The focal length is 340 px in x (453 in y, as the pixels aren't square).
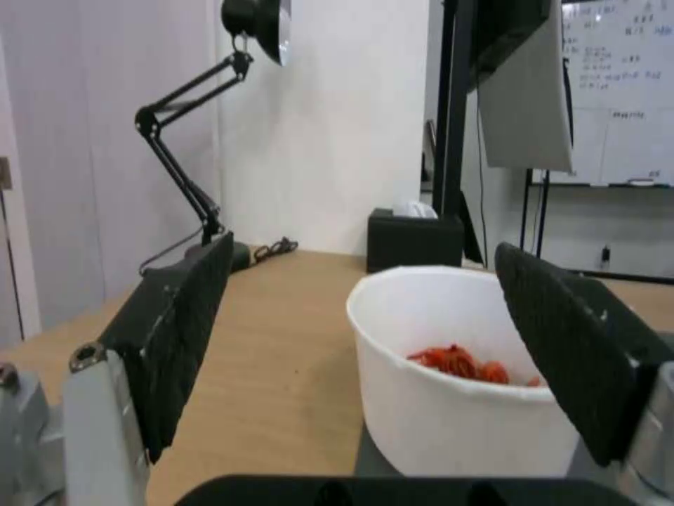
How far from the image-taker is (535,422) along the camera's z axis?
223mm

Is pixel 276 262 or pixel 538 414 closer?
pixel 538 414

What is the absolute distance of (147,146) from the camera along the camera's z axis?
0.937 m

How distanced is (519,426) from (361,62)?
0.724 metres

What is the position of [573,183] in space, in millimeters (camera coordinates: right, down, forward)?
(1798, -392, 2568)

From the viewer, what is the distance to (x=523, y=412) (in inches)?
8.64

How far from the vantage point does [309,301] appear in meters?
0.605

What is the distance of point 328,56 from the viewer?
0.823 m

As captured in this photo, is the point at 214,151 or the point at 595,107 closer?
the point at 214,151

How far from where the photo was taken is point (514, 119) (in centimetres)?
176.9

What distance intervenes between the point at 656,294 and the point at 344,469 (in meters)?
0.757

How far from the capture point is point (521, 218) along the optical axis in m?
2.779

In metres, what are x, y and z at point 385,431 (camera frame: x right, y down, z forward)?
(0.040, 0.111, 0.282)

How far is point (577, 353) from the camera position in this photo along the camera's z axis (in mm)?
84

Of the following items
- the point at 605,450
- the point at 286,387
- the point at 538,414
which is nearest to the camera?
the point at 605,450

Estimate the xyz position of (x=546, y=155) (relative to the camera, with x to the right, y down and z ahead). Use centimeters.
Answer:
(105.5, -36.5, 170.1)

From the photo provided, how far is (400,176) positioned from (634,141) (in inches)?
104.57

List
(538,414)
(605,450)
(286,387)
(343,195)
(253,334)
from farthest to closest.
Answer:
1. (343,195)
2. (253,334)
3. (286,387)
4. (538,414)
5. (605,450)

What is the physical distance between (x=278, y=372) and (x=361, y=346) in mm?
172

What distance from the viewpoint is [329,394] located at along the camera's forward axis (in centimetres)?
38.3

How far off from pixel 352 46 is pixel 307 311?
50.7 cm

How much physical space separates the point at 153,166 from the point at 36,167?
26.3 centimetres

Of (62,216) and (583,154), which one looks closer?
(62,216)
